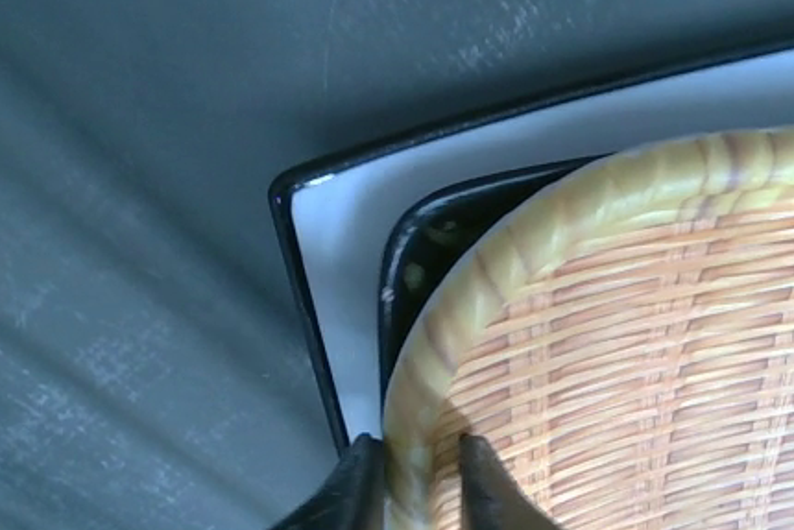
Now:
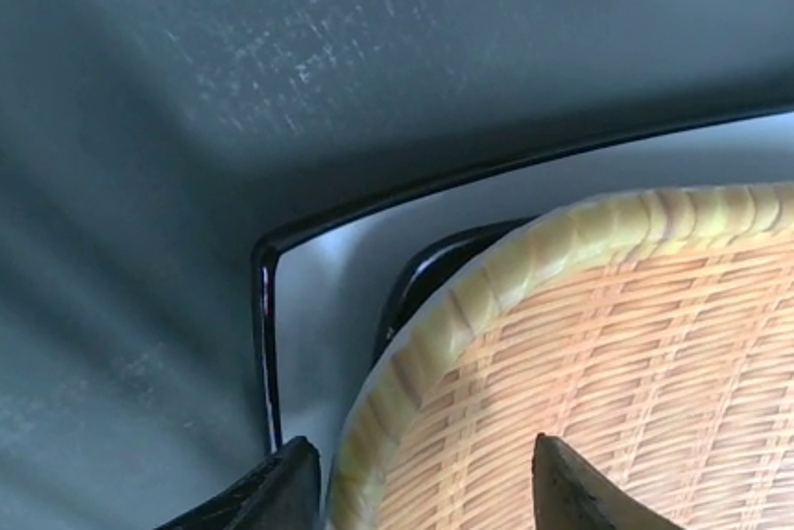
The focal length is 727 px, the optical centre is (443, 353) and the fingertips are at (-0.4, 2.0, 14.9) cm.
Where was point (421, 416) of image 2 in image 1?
[466, 384]
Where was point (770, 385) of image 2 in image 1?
out of view
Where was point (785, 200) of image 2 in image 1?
out of view
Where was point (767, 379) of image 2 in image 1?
out of view
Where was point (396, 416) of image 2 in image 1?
[430, 382]
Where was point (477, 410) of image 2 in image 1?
[545, 383]
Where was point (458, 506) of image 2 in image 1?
[544, 487]
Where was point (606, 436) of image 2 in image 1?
[734, 426]
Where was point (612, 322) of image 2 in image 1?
[705, 290]
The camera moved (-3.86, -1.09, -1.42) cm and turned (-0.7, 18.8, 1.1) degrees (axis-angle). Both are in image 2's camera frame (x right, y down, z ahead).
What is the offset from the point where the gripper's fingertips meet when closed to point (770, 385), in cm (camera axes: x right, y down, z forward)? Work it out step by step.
In image 1: out of view, so can't triangulate
Depth by eye ~ 22.0 cm
Right of the camera = (x - centre x) * depth / focal length = (770 - 443) * 22.0 / 727 = 9.9 cm
Down from the camera = (y - centre y) * depth / focal length = (385 - 353) * 22.0 / 727 = 1.0 cm
Offset = (right, down, depth) - fingertips = (9.9, 1.0, 22.0) - (-0.4, 2.0, 14.9) = (10.3, -1.0, 7.1) cm
Between the fingers? no
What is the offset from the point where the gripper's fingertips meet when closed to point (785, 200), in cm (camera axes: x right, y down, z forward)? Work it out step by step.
In image 1: out of view, so can't triangulate
Depth by eye ~ 15.4 cm
Right of the camera = (x - centre x) * depth / focal length = (785 - 443) * 15.4 / 727 = 7.2 cm
Down from the camera = (y - centre y) * depth / focal length = (200 - 353) * 15.4 / 727 = -3.2 cm
Offset = (right, down, depth) - fingertips = (7.2, -3.2, 15.4) - (-0.4, 2.0, 14.9) = (7.6, -5.2, 0.5) cm
Between the fingers? no
